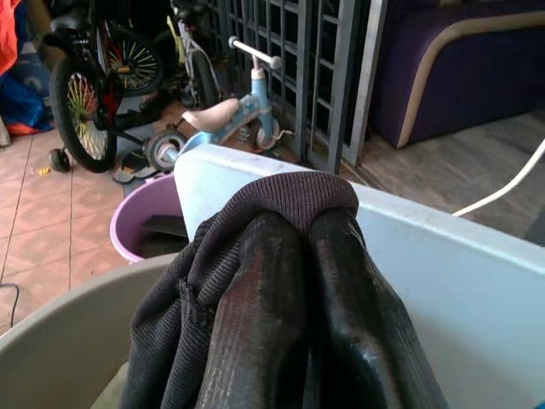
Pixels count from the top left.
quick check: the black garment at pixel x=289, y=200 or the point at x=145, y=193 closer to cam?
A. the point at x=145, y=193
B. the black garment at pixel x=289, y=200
B. the black garment at pixel x=289, y=200
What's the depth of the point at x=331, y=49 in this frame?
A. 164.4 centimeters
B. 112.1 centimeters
B. 112.1 centimeters
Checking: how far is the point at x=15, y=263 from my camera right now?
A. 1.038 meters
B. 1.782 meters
A. 1.038 meters
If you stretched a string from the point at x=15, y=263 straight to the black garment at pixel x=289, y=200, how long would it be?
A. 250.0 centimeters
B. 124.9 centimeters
B. 124.9 centimeters
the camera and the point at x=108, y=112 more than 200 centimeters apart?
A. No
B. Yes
A. No
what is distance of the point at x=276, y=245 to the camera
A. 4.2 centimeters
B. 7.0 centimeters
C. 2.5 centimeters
B. 7.0 centimeters
